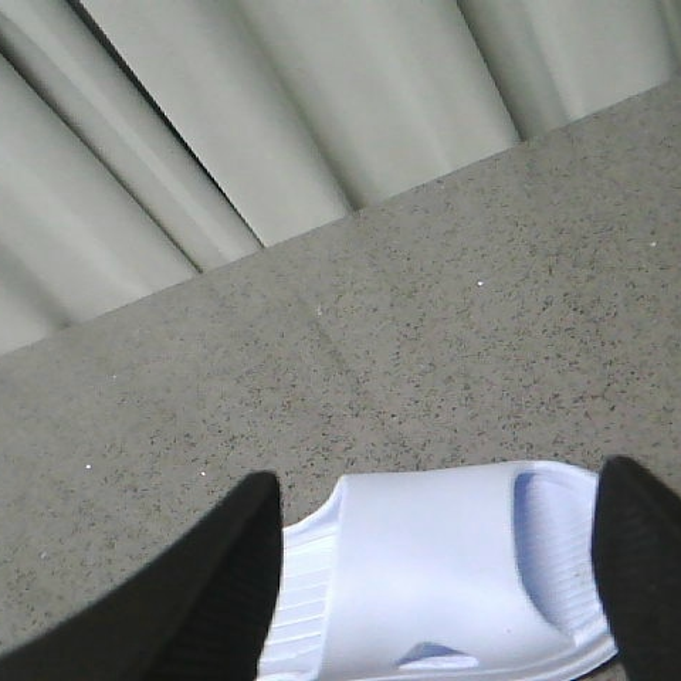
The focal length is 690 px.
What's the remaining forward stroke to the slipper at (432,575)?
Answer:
12.3 centimetres along the approach axis.
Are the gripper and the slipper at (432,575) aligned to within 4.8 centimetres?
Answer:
Nope
